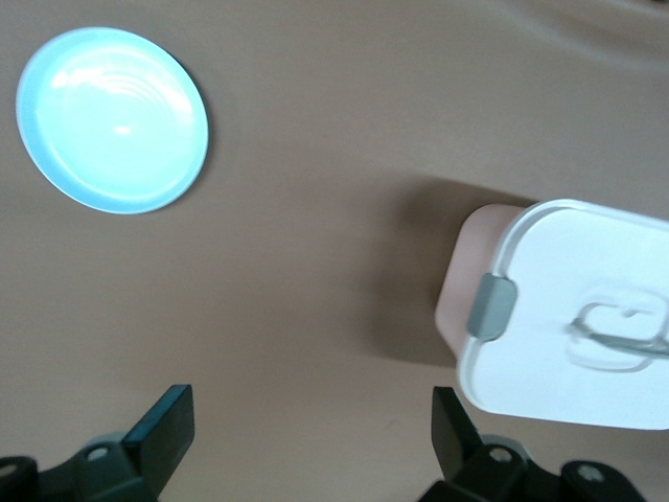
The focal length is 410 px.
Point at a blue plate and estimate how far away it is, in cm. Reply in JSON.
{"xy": [112, 121], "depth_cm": 43.3}
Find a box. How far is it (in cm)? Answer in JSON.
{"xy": [585, 251], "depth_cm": 39.6}
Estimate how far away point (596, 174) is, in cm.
54.4
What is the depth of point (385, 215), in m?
0.52
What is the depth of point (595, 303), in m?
0.42
